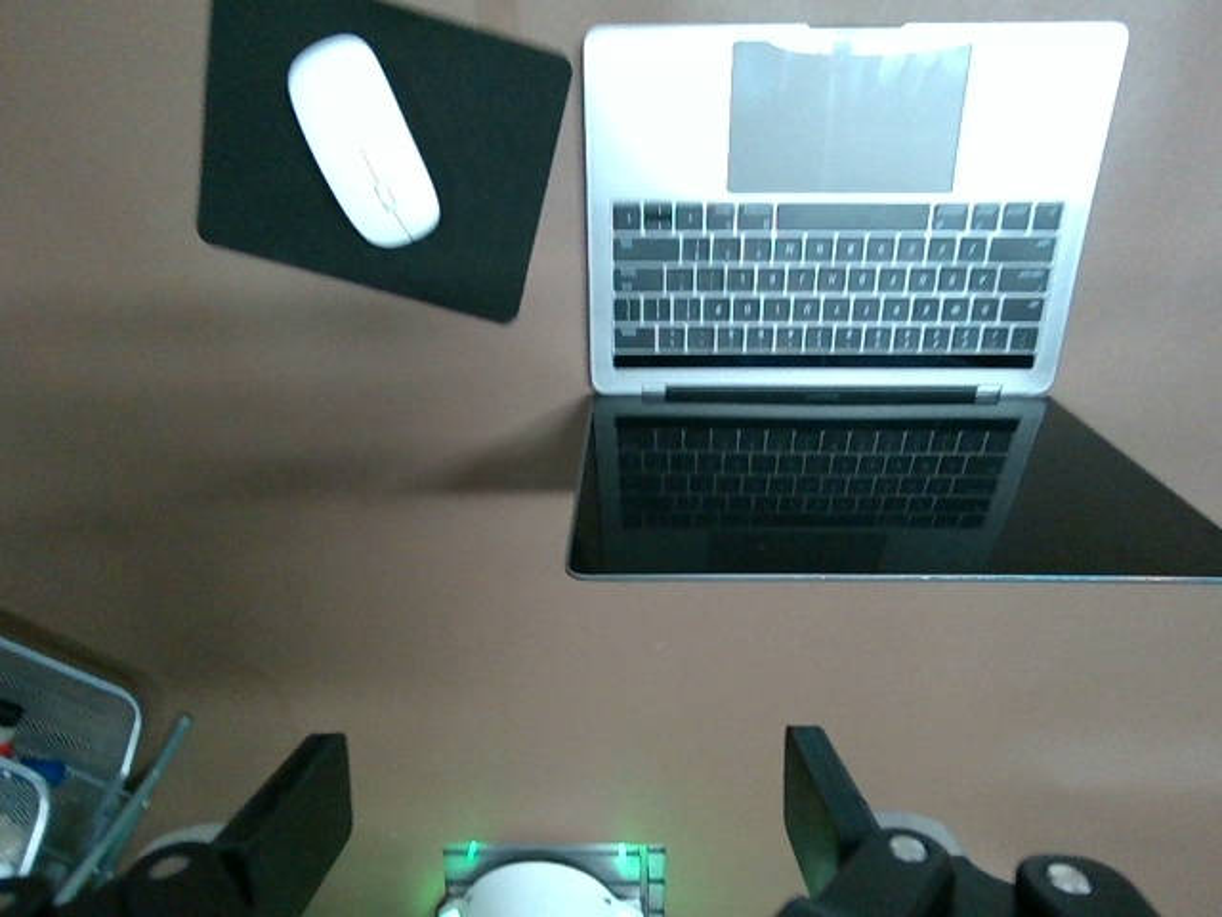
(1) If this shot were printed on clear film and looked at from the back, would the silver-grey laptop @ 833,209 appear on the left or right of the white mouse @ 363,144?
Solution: left
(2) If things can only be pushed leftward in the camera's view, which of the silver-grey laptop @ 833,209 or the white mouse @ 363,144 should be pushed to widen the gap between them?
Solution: the white mouse
